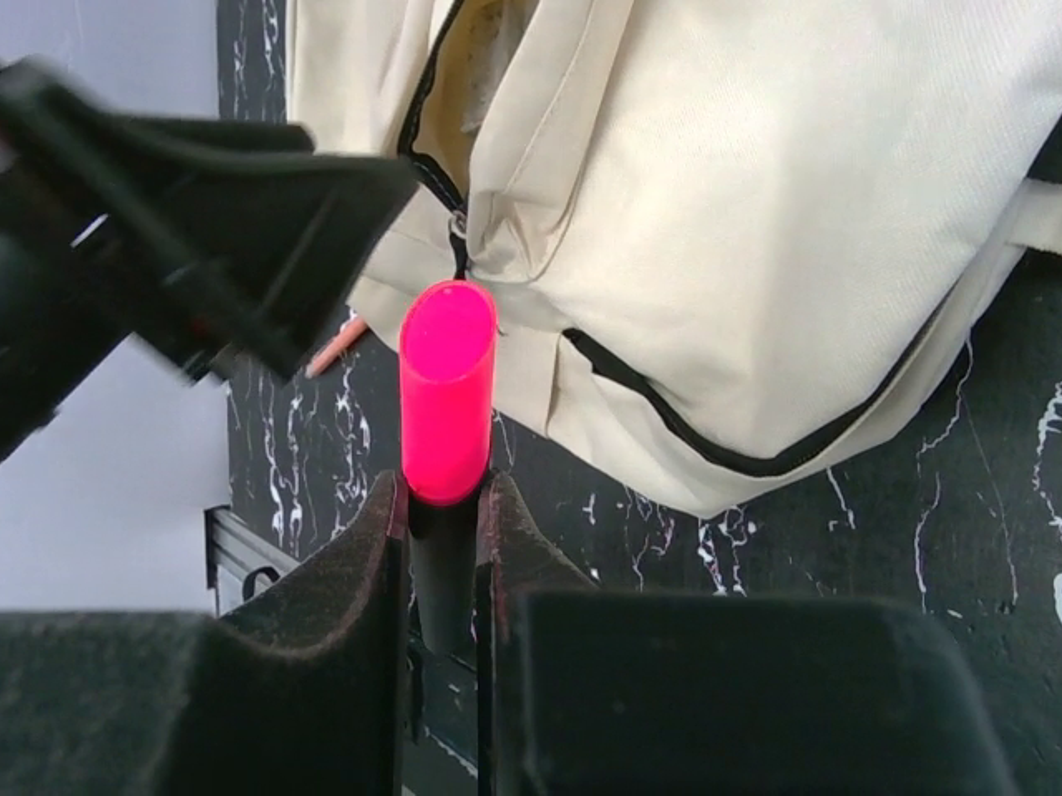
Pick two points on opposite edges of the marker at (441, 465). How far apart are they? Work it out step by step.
Actual span ~ 1.5 cm
Edge pixels: (403, 464), (487, 468)
Span in pixels = sqrt((487 - 403)**2 + (468 - 464)**2) = 84 px
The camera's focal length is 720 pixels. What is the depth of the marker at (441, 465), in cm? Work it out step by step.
Distance = focal length * actual span / span in pixels = 720 * 1.5 / 84 = 12.9 cm
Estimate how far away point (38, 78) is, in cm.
15.0
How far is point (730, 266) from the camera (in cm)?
23.9
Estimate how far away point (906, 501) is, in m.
0.261
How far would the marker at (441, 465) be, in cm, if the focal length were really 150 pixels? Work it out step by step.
Distance = focal length * actual span / span in pixels = 150 * 1.5 / 84 = 2.7 cm
